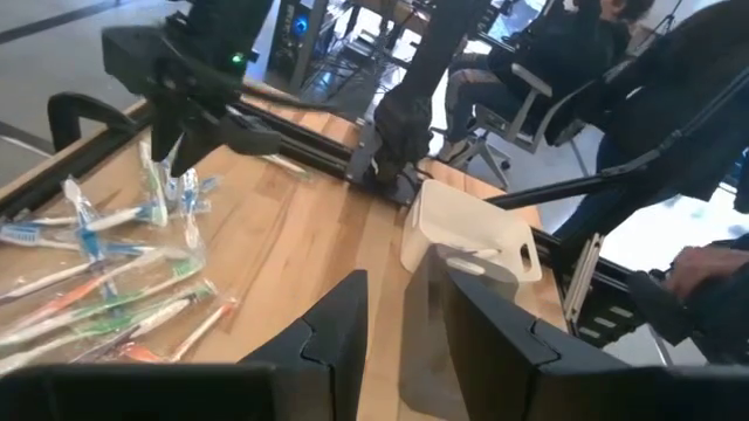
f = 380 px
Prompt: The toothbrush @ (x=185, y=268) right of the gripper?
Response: no

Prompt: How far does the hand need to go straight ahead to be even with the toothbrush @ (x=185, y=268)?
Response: Looking down the gripper's axis, the fingertips are behind the toothbrush @ (x=185, y=268) by 11 inches.

